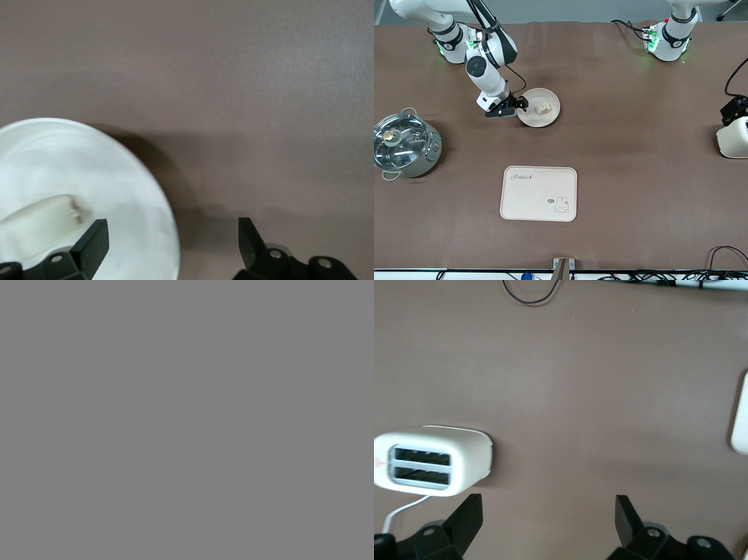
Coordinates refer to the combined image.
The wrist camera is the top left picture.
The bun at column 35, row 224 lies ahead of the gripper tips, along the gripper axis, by 1.1 inches.
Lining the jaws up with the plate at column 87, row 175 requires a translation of 3.0 inches left and 1.1 inches up.
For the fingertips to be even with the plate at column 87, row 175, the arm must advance 1.3 inches.
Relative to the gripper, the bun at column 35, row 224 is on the left.
